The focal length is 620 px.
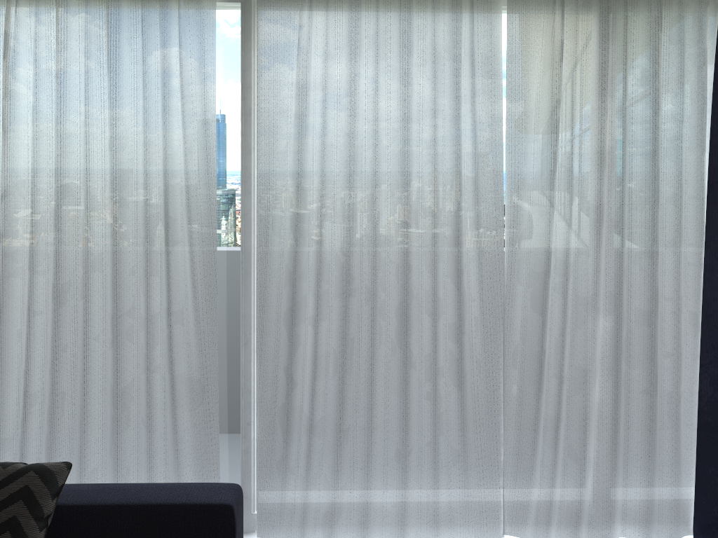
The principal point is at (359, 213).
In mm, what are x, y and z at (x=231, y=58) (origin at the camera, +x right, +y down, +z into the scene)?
(-598, -726, 2894)

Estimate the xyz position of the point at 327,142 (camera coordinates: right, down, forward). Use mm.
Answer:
(-142, -317, 2755)

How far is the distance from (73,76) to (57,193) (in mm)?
529

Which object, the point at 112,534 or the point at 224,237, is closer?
the point at 112,534

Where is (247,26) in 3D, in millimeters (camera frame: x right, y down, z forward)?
(-513, -863, 2858)

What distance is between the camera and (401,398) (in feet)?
9.07

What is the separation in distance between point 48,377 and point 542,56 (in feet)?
8.78

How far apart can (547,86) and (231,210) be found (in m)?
1.55

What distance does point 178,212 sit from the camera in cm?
281

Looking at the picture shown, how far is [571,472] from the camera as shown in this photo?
284cm

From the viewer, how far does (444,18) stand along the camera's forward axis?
279 cm

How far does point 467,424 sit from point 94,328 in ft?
5.71

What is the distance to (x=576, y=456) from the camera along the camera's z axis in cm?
282

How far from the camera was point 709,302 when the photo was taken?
9.21 feet

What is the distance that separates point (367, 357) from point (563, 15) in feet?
5.75

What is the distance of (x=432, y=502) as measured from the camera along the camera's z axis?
279cm

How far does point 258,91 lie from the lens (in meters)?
2.75

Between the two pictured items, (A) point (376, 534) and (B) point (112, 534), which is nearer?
(B) point (112, 534)

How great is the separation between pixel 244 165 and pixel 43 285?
1.06 metres

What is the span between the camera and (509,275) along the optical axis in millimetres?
2787
